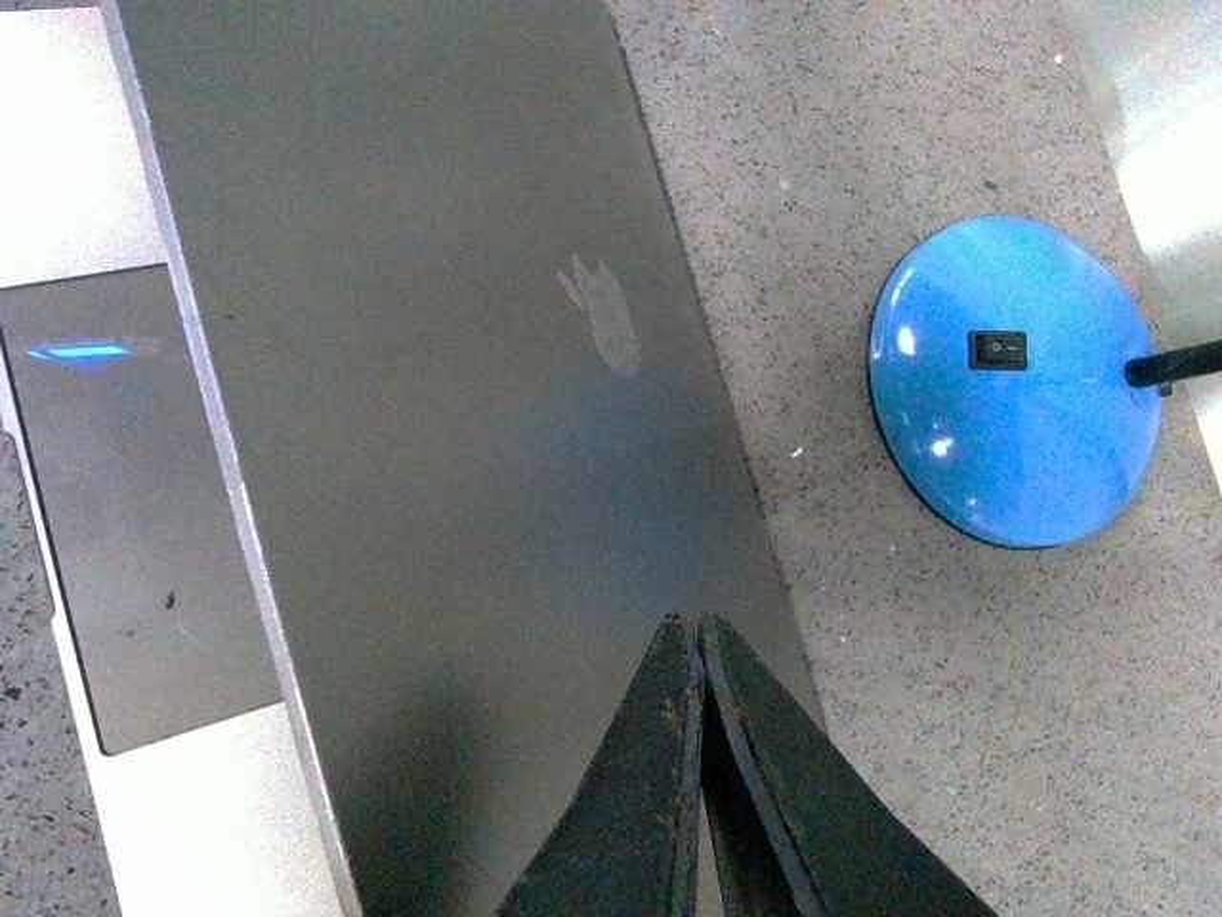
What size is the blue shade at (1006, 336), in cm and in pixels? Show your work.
True size: about 13.8 cm
Endpoints: (989, 216), (1036, 545)
Size in pixels = sqrt((1036 - 989)^2 + (545 - 216)^2) = 332 px
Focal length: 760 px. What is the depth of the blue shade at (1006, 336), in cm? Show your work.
Depth = focal length * true size / size in pixels = 760 * 13.8 / 332 = 31.6 cm
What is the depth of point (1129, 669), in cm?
31.7
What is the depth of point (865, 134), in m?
0.318
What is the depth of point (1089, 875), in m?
0.296
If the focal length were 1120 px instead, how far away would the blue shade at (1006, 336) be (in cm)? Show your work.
Depth = focal length * true size / size in pixels = 1120 * 13.8 / 332 = 46.6 cm
